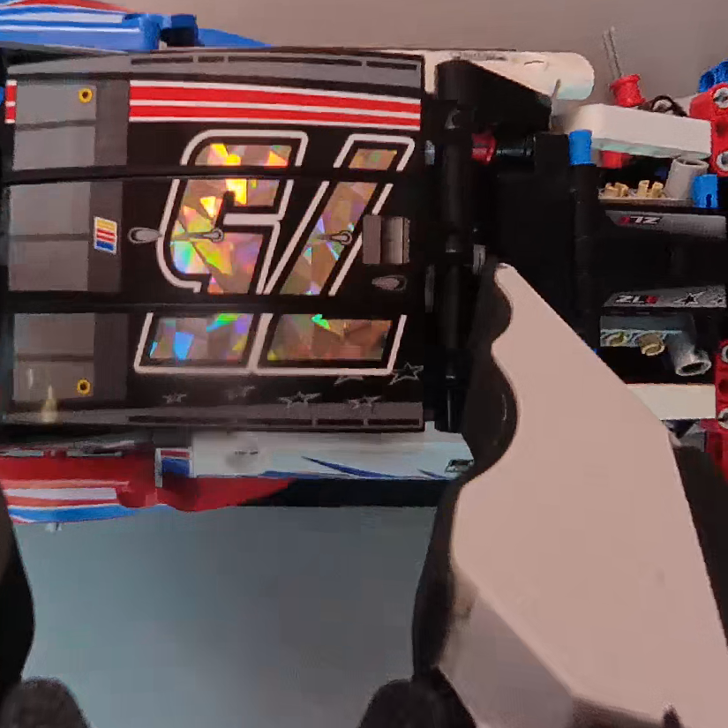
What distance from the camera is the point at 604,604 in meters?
0.076

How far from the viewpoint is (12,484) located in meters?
0.144

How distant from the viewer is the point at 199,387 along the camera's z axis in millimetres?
130

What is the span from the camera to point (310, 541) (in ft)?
0.671

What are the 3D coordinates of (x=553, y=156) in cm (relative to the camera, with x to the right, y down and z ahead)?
(3.7, -4.4, 15.8)

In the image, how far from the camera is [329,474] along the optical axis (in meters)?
0.150

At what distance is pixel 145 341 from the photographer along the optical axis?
0.419 feet

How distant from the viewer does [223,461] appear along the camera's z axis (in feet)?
0.463

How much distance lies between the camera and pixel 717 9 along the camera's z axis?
22.7 centimetres

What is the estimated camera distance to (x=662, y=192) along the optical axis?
0.179 meters
